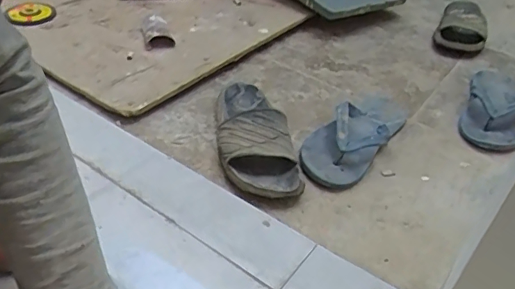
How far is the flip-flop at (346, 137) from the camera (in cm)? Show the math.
Endpoints: (384, 97), (317, 183)
Real span ≈ 17.2 cm
Apparent span = √((384 - 317)² + (183 - 97)²) = 109 px
Focal length ≈ 480 px
Depth = focal length × real span / apparent span = 480 × 17.2 / 109 = 75.7 cm
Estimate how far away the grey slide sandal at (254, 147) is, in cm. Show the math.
Endpoints: (237, 82), (269, 197)
Real span ≈ 17.9 cm
Apparent span = √((269 - 237)² + (197 - 82)²) = 119 px
Depth = focal length × real span / apparent span = 480 × 17.9 / 119 = 72.2 cm
